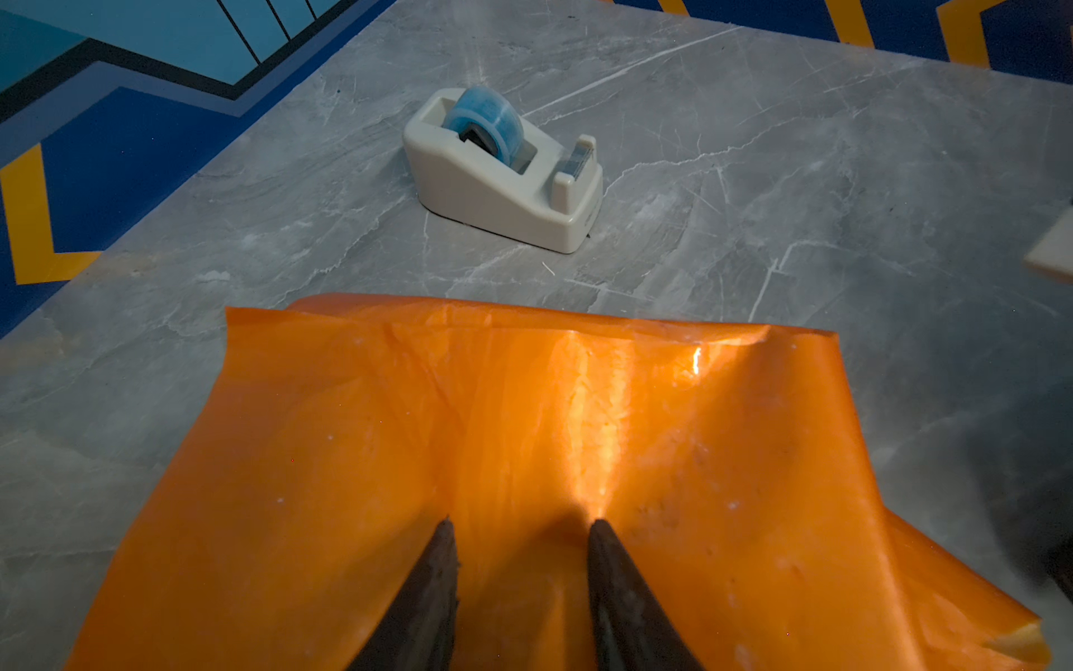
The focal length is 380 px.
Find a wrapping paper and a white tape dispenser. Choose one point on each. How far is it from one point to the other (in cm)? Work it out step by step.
Wrapping paper: pixel (393, 413), depth: about 11.4 cm
White tape dispenser: pixel (497, 175), depth: about 21.1 cm
Offset in the image plane: about 10.7 cm
Depth offset = 21.1 - 11.4 = 9.7 cm
Total distance = sqrt(offset in the image plane^2 + depth offset^2) = sqrt(10.7^2 + 9.7^2) = 14.4 cm
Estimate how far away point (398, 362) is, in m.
0.12
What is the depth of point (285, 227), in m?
0.26
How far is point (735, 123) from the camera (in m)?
0.27
